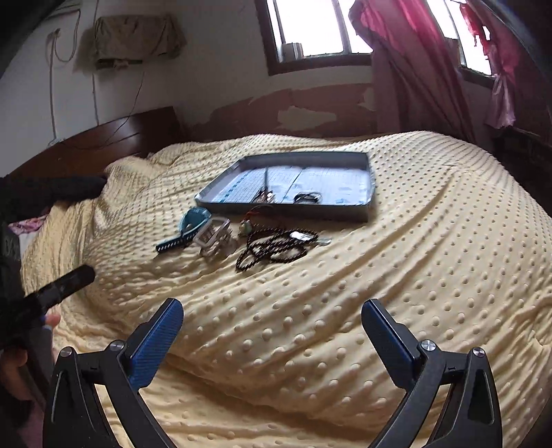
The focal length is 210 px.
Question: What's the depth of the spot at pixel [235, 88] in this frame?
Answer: ~115.7 cm

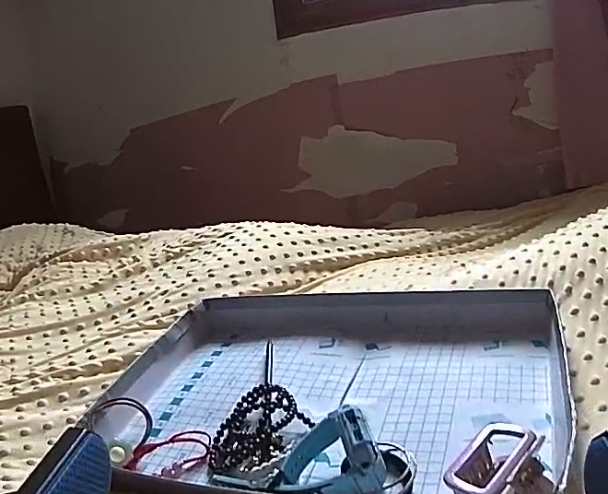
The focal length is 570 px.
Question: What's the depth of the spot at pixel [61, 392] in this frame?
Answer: ~49.2 cm

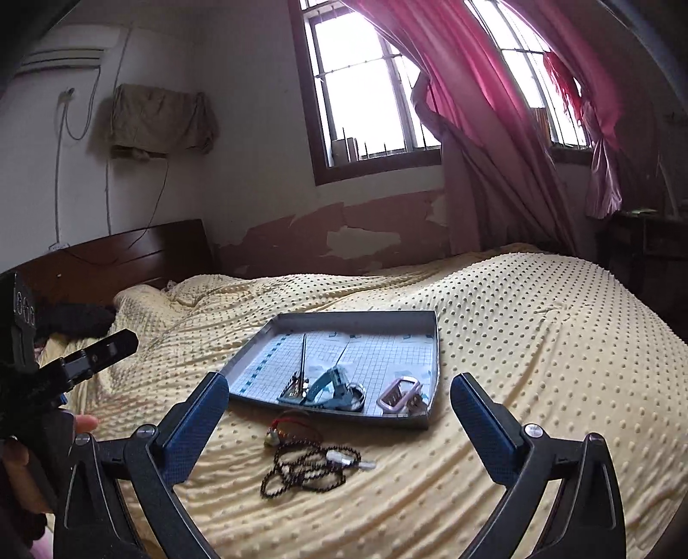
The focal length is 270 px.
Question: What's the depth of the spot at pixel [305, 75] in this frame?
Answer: ~106.2 cm

